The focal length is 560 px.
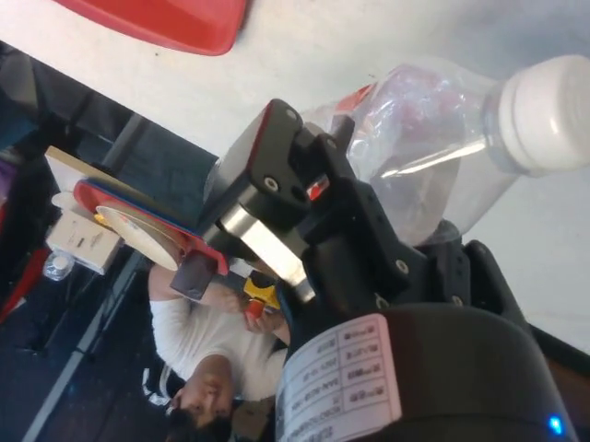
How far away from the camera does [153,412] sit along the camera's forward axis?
15.341ft

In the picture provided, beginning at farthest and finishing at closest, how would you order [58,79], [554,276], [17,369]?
1. [17,369]
2. [58,79]
3. [554,276]

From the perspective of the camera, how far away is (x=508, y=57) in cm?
32.4

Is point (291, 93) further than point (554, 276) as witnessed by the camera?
No

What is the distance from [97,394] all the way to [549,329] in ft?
14.823

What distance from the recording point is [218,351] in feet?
6.057

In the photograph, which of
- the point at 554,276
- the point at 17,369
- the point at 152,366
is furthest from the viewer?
the point at 17,369

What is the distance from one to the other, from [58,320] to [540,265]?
14.557 feet

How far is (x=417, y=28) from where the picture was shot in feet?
1.097

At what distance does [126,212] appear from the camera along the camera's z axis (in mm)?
1217

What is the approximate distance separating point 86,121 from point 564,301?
1.440 meters

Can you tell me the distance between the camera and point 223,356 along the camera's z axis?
183.3cm

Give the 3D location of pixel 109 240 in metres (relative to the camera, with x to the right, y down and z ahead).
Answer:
(-0.472, 0.025, 1.418)

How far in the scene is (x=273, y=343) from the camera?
6.122 ft

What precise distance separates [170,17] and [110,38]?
0.382 feet

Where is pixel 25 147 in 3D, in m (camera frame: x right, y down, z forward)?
(-1.176, -0.361, 2.450)

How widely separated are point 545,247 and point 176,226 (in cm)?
84.5

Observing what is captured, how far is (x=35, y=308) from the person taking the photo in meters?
4.409

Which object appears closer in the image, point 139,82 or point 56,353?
point 139,82

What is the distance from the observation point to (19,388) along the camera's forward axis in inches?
172.93

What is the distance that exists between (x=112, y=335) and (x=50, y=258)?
3396 millimetres

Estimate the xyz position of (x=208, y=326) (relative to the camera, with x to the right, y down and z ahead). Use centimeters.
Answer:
(-29.4, 32.0, 187.4)

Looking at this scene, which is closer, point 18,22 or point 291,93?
point 291,93
